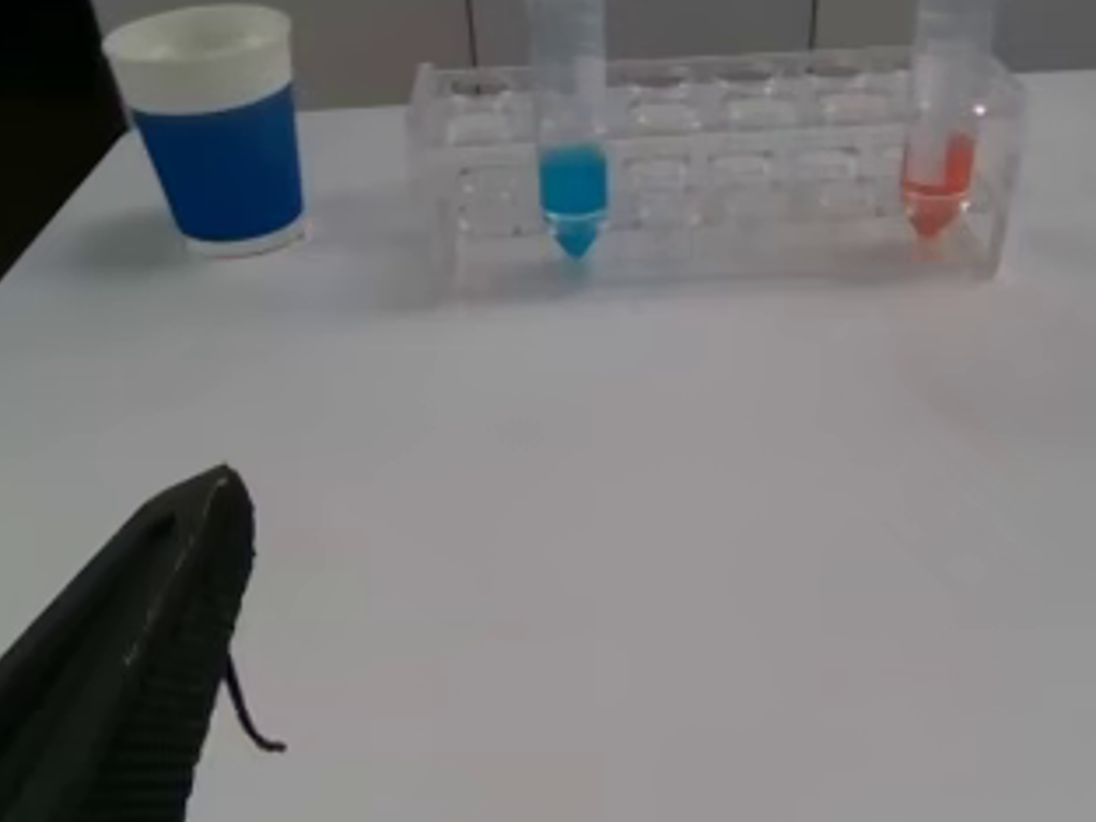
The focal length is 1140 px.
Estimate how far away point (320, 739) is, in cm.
29.5
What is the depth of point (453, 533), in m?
0.36
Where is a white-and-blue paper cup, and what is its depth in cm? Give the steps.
Position in the image: (201, 61)
Endpoints: (194, 7), (213, 255)
Apparent span = sqrt((213 - 194)^2 + (255 - 7)^2) = 249 px
Actual span: about 10.7 cm
Distance = focal length * actual span / apparent span = 1140 * 10.7 / 249 = 49.0 cm
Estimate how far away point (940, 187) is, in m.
0.45
